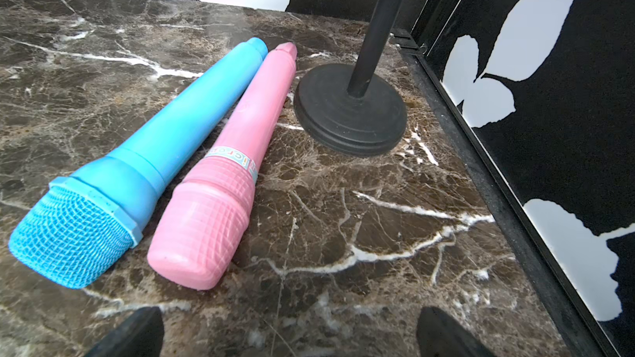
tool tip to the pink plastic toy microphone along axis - 4 cm
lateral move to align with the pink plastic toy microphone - 4 cm left
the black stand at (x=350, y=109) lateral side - right
